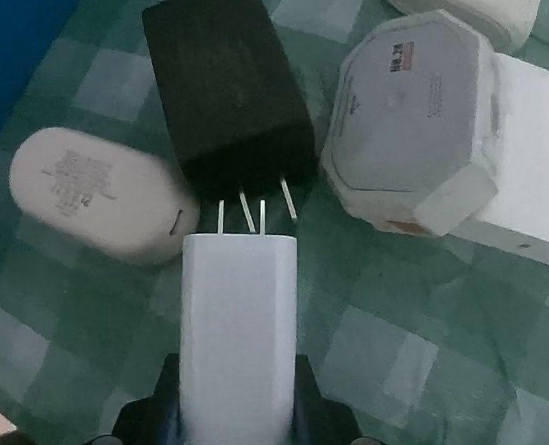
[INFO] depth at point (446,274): 0.13 m.
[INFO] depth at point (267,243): 0.11 m.
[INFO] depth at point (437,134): 0.10 m.
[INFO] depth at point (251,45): 0.11 m.
